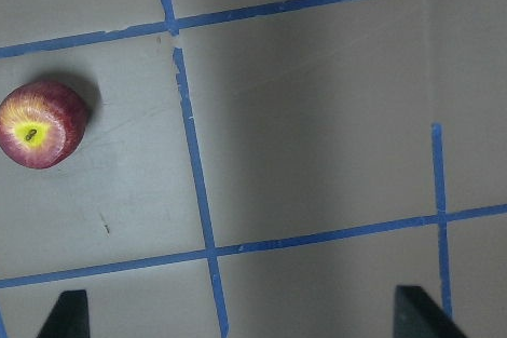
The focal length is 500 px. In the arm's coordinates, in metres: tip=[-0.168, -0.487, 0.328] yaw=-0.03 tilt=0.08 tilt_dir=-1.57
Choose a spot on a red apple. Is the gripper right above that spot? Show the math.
Red apple: pixel (41, 119)
Where the gripper would land: (213, 113)
Gap right in the image: about -0.147 m
Gap up in the image: about 0.009 m
Image right, in the arm's axes = (cos(yaw), sin(yaw)) = (cos(-0.03), sin(-0.03)) = (1.000, -0.030)
Image up, in the arm's axes = (-sin(yaw), cos(yaw)) = (0.030, 1.000)
Move = gap right * image right + gap up * image up = -0.147 * (1.000, -0.030) + 0.009 * (0.030, 1.000) = (-0.147, 0.013) m
Goal = tip + move = (-0.168, -0.487) + (-0.147, 0.013) = (-0.315, -0.474) m
Distance to move = sqrt((-0.147)^2 + 0.013^2) = 0.148 m
Lined up (within 0.02 m)? 0.148 >= 0.02, so no
